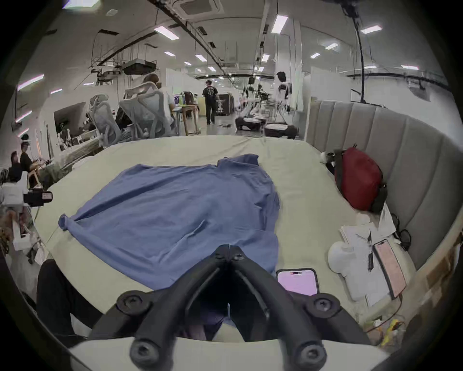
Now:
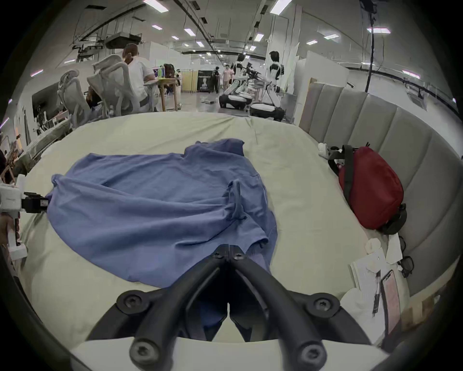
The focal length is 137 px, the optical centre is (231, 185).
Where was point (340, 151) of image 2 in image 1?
[333, 155]
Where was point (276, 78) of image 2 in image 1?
[286, 98]
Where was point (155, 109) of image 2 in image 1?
[179, 133]
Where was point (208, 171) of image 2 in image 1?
[235, 175]
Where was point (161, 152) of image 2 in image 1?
[199, 164]
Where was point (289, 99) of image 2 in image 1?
[300, 116]
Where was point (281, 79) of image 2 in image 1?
[290, 98]
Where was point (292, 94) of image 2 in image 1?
[302, 111]
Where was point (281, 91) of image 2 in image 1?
[291, 110]
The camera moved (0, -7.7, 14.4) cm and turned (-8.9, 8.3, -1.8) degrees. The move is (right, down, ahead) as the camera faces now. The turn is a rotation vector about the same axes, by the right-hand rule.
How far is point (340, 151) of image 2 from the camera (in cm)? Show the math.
Match in image 1: (333, 155)
Lens distortion: too large to triangulate
Depth ≈ 37.5 cm
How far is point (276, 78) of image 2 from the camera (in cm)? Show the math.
Match in image 1: (286, 98)
Lens distortion: too large to triangulate
Depth ≈ 199.2 cm
